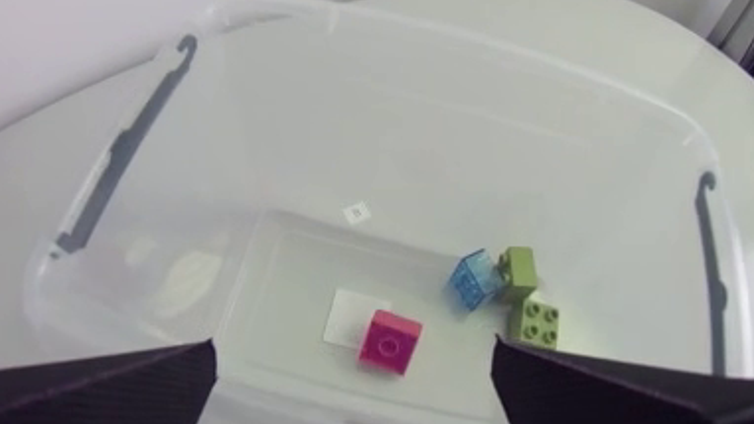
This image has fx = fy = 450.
Input: Give your best guess for how wide the red brick at pixel (387, 338) is.
Output: 32 mm.
Input: Between the red brick at pixel (387, 338) and the container, which is at greater depth?
Output: The red brick.
Input: What's the depth to the blue brick at pixel (476, 281)?
Output: 294 mm.
